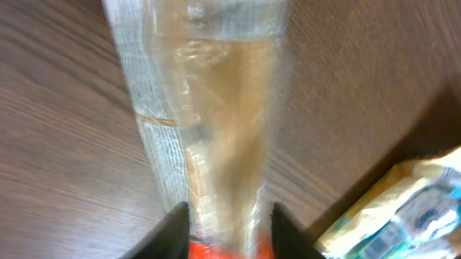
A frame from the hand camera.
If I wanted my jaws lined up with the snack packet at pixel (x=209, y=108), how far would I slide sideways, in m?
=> It's 0.012 meters left.
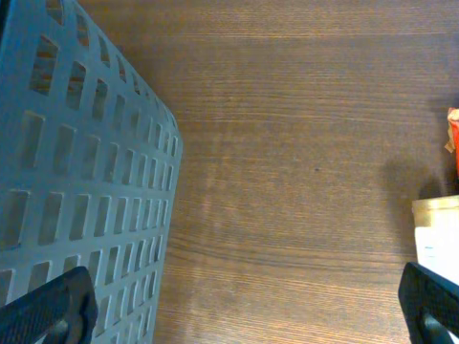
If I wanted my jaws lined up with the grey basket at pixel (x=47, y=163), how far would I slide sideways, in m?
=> It's 0.101 meters left.
